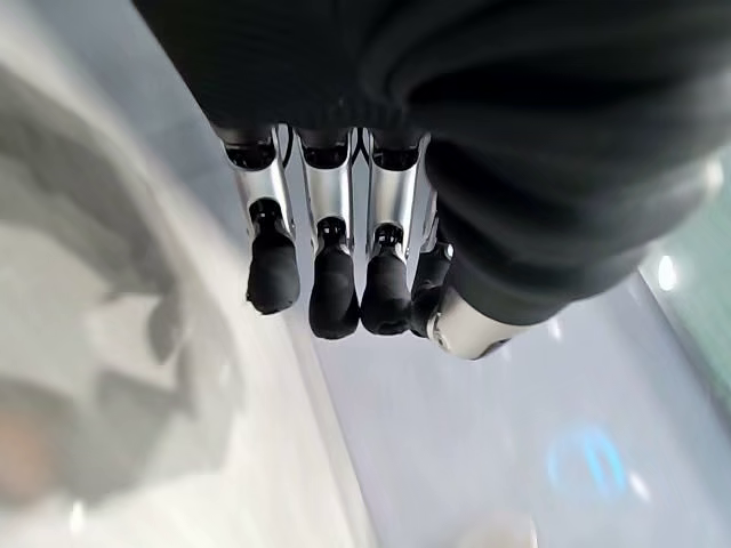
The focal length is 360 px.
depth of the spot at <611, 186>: 2.0in.
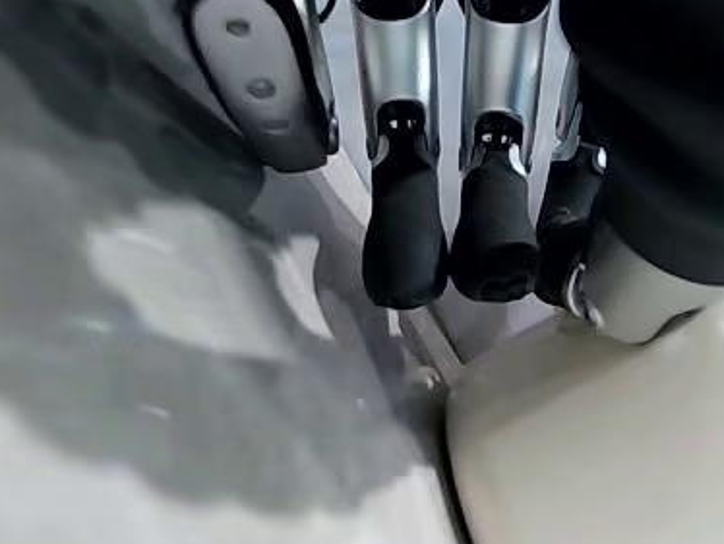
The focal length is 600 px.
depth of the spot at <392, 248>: 4.9in.
